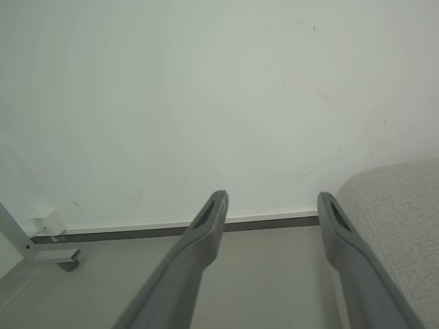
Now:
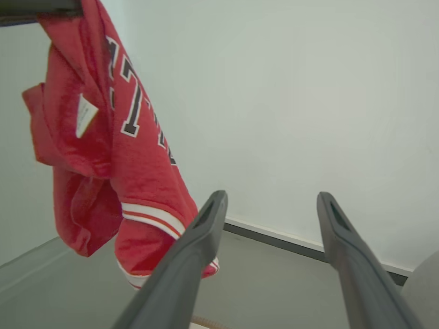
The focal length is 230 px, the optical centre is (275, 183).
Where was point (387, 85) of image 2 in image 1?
[254, 41]
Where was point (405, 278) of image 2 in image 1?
hidden
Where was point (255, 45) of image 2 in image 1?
[101, 25]
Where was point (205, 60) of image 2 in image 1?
[49, 57]
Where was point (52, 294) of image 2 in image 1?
out of view
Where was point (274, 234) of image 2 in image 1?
hidden
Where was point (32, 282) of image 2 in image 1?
out of view
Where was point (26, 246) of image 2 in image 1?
out of view
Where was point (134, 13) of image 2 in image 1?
out of view
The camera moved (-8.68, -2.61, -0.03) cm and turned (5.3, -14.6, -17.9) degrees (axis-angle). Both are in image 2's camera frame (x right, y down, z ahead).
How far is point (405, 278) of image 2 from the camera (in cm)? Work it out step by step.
In image 1: hidden, so can't triangulate
Depth ≈ 69.7 cm
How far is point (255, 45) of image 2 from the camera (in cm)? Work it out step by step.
In image 1: (101, 25)
Lens distortion: too large to triangulate
Depth ≈ 65.0 cm
